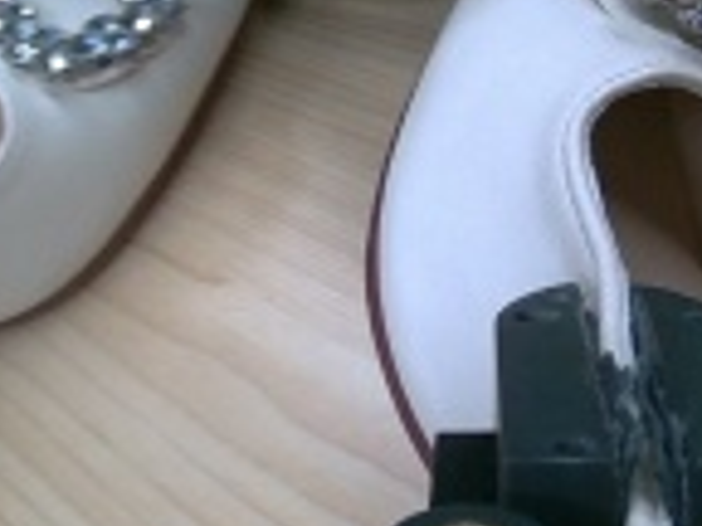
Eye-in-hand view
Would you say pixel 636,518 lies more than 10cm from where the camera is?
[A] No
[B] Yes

A

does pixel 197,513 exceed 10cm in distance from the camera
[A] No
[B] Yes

B

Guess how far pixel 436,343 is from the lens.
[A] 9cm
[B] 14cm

B

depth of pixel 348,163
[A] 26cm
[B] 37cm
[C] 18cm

A

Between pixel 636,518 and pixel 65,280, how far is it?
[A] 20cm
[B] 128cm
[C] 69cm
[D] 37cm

A

